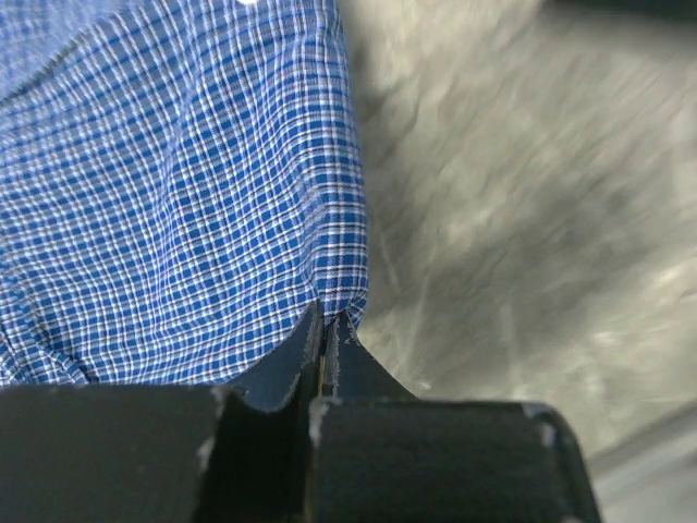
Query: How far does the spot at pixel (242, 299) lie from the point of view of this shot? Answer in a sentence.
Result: In this image, the depth of the spot at pixel (242, 299) is roughly 0.201 m.
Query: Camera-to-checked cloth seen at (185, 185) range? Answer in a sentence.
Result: The camera is separated from the checked cloth seen at (185, 185) by 0.203 m.
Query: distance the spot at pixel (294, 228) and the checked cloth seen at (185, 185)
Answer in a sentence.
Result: The real-world distance between the spot at pixel (294, 228) and the checked cloth seen at (185, 185) is approximately 0.058 m.
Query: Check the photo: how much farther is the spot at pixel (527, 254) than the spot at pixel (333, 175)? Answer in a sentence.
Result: Compared with the spot at pixel (333, 175), the spot at pixel (527, 254) is farther from the lens by 0.037 m.
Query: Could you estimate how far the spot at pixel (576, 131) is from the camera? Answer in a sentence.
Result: The camera is separated from the spot at pixel (576, 131) by 0.195 m.
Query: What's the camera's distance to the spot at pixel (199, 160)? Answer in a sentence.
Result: Measured from the camera, the spot at pixel (199, 160) is 0.201 m away.
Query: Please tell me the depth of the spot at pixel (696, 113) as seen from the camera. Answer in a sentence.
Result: The z-distance from the camera to the spot at pixel (696, 113) is 0.190 m.
